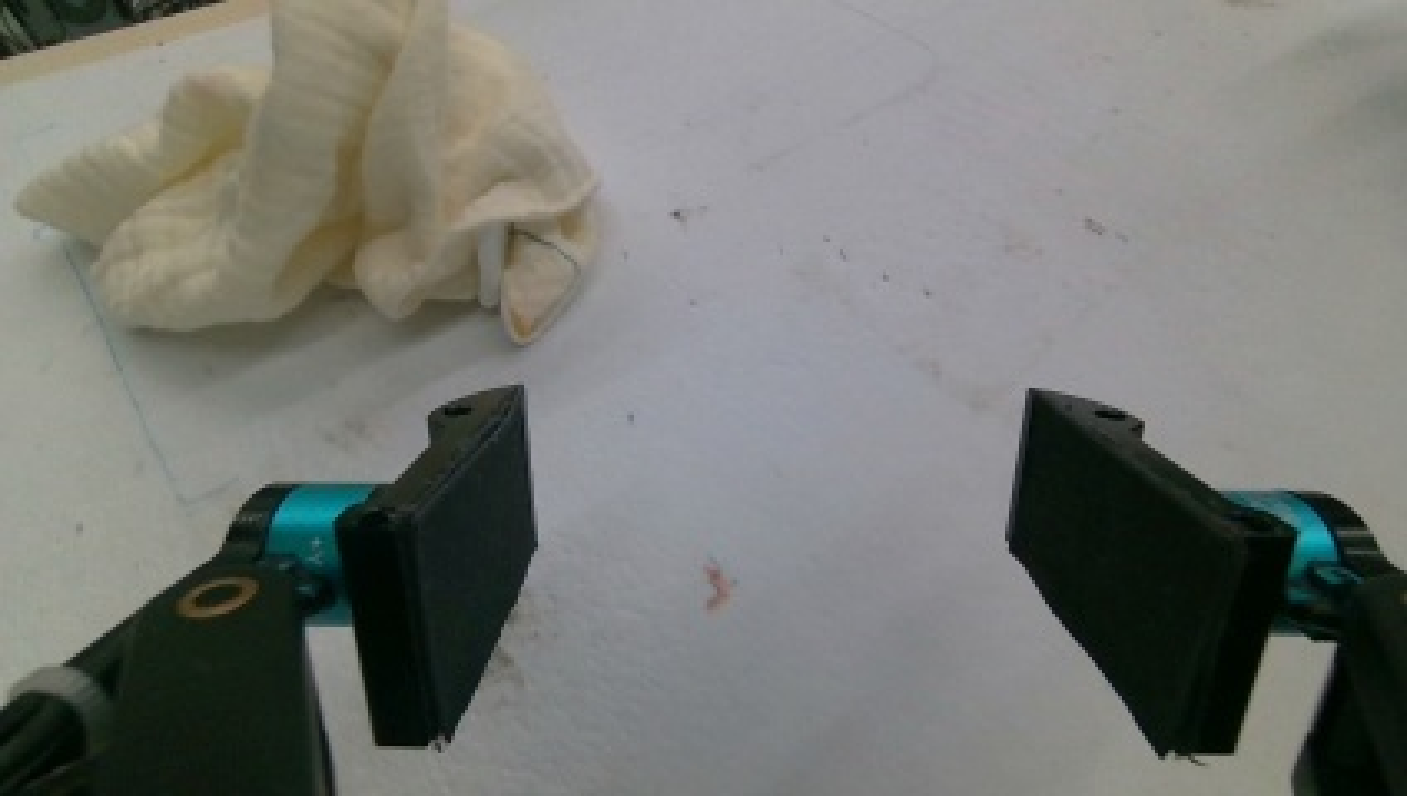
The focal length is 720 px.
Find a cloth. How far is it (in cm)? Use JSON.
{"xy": [333, 184], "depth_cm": 18.5}
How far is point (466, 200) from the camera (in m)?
0.199
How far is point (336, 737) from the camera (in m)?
0.147
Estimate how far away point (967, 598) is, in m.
0.169
